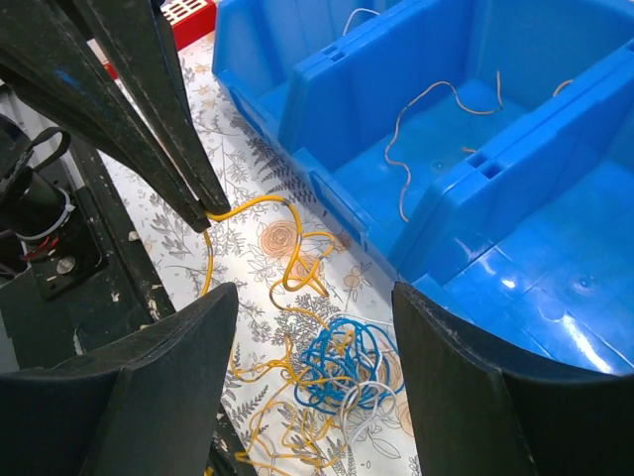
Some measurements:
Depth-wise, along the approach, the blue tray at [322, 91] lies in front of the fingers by 0.206m.
